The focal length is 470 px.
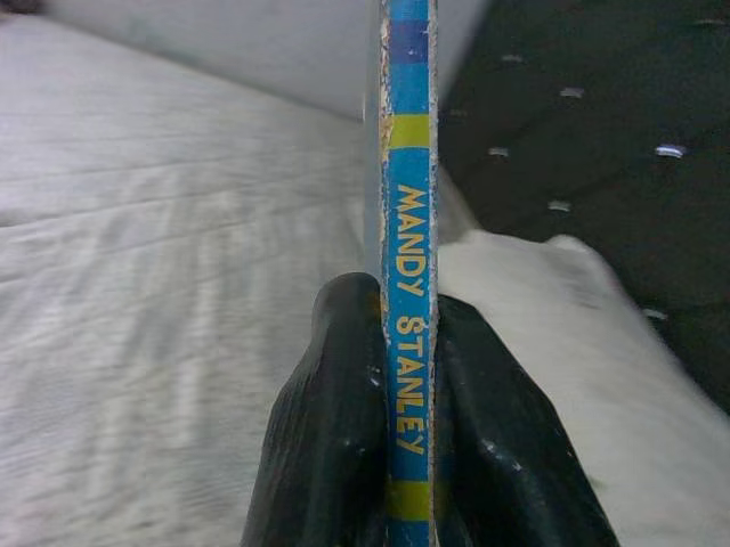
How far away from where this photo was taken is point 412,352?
0.070m

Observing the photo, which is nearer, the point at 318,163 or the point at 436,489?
the point at 436,489

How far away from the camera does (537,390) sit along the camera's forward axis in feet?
0.222

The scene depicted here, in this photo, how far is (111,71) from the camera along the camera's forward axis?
3.457 ft

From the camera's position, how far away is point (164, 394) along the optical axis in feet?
1.585

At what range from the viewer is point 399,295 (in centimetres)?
7.0

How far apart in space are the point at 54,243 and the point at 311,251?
0.366 metres

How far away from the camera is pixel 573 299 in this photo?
1.994 ft

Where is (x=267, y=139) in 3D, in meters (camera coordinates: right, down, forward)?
(-0.233, -0.311, 1.074)

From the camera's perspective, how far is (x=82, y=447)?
414 millimetres

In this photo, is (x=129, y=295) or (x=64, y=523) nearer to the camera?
(x=64, y=523)

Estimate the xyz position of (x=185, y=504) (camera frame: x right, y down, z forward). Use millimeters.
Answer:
(-162, 205, 409)

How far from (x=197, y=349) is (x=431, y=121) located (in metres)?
0.529

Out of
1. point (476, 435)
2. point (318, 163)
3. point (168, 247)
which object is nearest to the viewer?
point (476, 435)

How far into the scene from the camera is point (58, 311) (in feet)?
1.685

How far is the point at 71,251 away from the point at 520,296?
58.3cm

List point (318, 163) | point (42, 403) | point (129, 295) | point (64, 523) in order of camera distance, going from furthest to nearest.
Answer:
1. point (318, 163)
2. point (129, 295)
3. point (42, 403)
4. point (64, 523)

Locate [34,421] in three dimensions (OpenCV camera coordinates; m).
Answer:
(-0.300, 0.133, 0.416)

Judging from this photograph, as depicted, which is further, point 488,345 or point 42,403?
point 42,403

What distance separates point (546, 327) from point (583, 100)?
54.5 centimetres

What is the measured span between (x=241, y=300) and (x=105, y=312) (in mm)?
165

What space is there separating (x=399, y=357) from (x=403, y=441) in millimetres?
12

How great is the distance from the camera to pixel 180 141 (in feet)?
3.010
